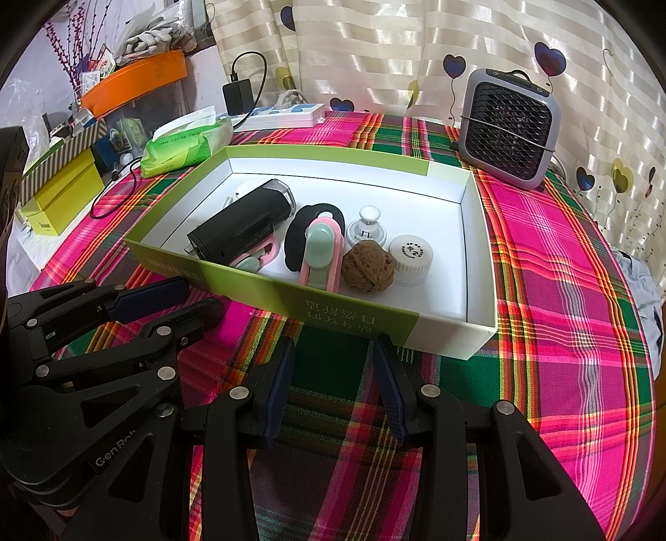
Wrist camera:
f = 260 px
### From the camera, how far is point column 440, row 266 (inches)? Use a full sentence.
Along the camera's viewing axis, point column 440, row 266 is 6.2 inches out.

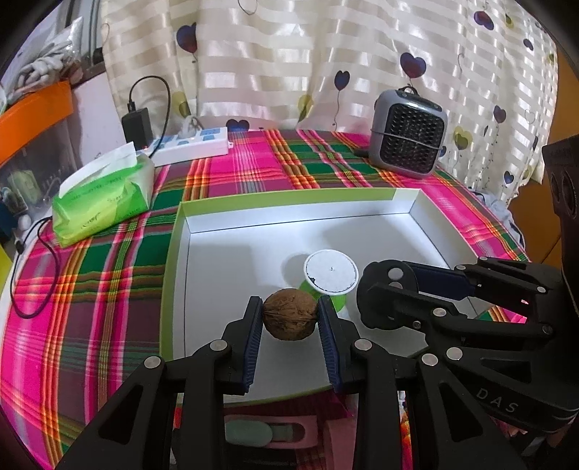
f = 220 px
### From the camera, how far is point column 347, row 338 (inches)? Use a full sentence.
Along the camera's viewing axis, point column 347, row 338 is 3.2 inches out.

